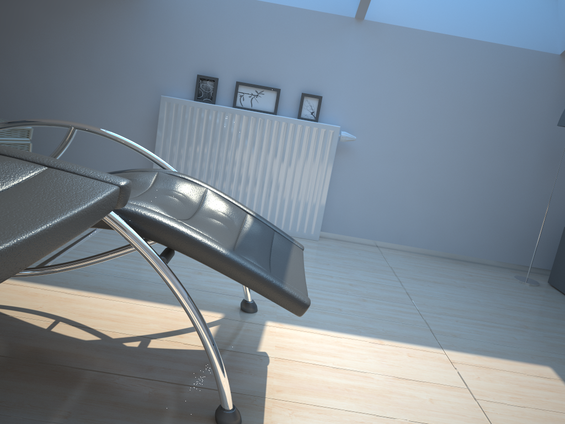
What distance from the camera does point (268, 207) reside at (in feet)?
11.0

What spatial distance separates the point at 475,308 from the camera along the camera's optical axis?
2614 mm

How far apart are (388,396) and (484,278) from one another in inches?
73.3

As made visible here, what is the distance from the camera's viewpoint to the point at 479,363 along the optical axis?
198 centimetres

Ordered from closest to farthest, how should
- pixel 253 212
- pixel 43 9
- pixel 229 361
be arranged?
pixel 229 361
pixel 253 212
pixel 43 9

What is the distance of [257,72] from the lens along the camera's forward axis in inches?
130

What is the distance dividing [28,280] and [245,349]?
968mm

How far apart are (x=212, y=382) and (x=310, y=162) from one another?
2.01 m

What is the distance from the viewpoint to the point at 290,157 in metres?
3.29

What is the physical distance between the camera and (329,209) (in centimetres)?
349

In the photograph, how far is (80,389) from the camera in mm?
1389

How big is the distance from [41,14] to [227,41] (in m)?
1.24

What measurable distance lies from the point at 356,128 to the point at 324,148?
0.95 ft

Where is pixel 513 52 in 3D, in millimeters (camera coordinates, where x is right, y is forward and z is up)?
(1534, 3251, 1061)

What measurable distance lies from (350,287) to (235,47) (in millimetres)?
1771

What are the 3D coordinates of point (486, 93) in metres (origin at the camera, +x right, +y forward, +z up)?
(1.38, 3.31, 0.80)

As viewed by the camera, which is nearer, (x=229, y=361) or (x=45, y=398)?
(x=45, y=398)

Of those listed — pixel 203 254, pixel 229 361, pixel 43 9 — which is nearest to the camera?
pixel 203 254

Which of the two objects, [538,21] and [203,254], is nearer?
[203,254]

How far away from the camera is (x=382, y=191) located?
3.46 meters

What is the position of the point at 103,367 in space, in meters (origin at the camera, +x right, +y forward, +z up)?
(-0.55, 1.51, -0.48)

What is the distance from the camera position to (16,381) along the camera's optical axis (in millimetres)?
1373

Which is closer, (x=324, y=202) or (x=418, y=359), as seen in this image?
(x=418, y=359)
